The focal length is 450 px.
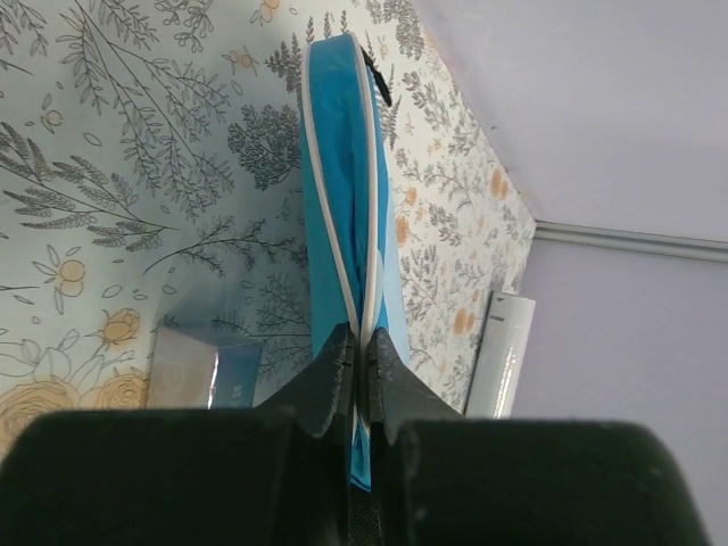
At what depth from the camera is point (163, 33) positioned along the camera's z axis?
0.22 meters

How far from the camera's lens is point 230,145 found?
0.26m

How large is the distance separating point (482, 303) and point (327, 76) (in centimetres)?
55.6

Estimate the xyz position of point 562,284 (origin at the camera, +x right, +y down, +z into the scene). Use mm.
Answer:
(378, 15, 848)

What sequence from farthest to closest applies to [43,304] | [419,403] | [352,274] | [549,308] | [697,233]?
[549,308] > [697,233] > [43,304] > [352,274] > [419,403]

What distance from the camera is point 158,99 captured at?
223 mm

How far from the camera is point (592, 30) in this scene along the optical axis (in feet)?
1.21

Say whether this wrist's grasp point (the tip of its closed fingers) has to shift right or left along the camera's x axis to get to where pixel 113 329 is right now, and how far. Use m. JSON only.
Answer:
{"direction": "left", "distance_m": 0.128}

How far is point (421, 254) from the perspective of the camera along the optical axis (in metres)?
0.48

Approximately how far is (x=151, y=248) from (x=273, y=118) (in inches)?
4.48

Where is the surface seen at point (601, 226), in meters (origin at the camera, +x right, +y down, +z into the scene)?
(0.430, -0.092, 0.804)

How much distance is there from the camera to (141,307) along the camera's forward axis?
0.24 meters

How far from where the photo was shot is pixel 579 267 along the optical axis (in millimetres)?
839

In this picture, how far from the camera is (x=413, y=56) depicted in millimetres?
402

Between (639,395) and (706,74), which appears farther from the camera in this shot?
(639,395)

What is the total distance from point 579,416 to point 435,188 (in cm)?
54.8

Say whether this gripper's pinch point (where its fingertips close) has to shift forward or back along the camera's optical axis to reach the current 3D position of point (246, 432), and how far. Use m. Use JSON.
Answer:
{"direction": "back", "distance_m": 0.116}

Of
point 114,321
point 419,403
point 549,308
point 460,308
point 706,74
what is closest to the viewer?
point 419,403

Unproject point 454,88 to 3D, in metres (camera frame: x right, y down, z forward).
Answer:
(0.096, -0.204, 0.476)

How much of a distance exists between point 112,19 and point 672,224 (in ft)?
2.59

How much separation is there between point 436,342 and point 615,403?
0.42 metres

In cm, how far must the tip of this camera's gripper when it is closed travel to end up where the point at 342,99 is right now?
8.4

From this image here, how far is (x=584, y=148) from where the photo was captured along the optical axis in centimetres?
55.6

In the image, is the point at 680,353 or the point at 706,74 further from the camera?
the point at 680,353

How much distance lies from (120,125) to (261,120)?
0.09 meters

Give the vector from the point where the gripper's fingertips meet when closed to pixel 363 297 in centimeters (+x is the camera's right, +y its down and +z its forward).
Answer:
(0.1, -1.3, -0.9)

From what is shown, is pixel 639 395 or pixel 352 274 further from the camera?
pixel 639 395
